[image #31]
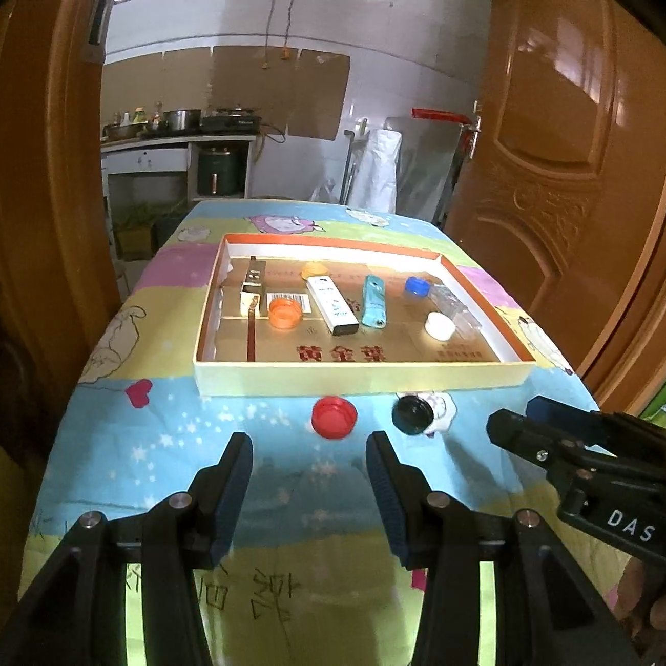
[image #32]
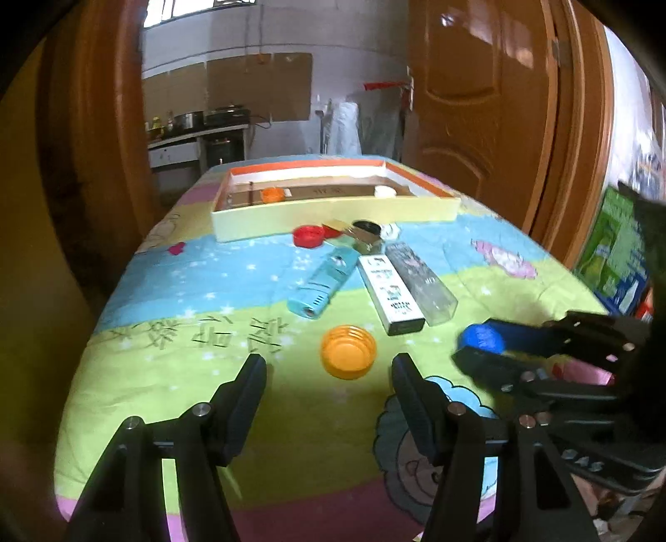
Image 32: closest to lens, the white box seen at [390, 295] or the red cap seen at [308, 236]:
the white box
